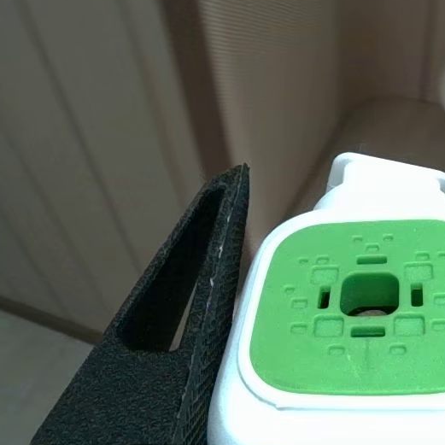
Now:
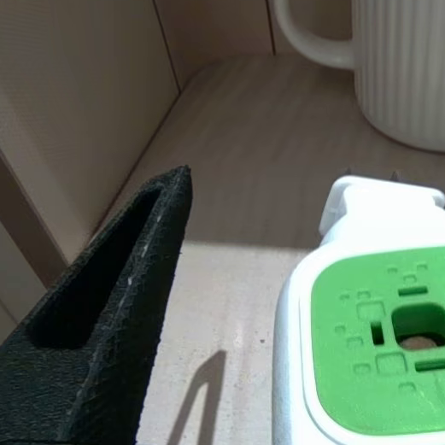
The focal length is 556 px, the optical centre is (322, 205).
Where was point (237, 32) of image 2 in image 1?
[397, 78]
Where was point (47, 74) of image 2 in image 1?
[269, 125]
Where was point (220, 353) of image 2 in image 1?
hidden
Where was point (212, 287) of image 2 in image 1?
hidden
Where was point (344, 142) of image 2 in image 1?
out of view
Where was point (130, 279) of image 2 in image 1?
on the gripper
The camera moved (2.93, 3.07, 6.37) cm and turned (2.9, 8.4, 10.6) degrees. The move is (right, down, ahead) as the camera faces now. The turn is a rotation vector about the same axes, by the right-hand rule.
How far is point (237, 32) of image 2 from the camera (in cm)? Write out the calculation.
In image 1: (397, 78)
Lens distortion: small
Corrected for the turn = (397, 78) rotated by (-2.9, -8.4, -10.6) degrees = (294, 104)
Shift in y = 104 - 32 = 72 px
Pixels from centre = 104 - 205 = -101 px
Depth = (focal length · move down - pixels from centre · move ahead) / shift = (556 · 3.07 - (-101) · 6.37) / 72 = (1706.92 - (-643.37)) / 72 = 2350.29 / 72 = 32.6 cm
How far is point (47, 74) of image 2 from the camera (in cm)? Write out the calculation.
In image 1: (269, 125)
Lens distortion: small
Corrected for the turn = (269, 125) rotated by (-2.9, -8.4, -10.6) degrees = (174, 171)
Shift in x = 174 - 47 = 127 px
Pixels from centre = 174 - 322 = -148 px
Depth = (focal length · move right - pixels from centre · move ahead) / shift = (556 · 2.93 - (-148) · 6.37) / 127 = (1629.08 - (-942.76)) / 127 = 2571.84 / 127 = 20.3 cm
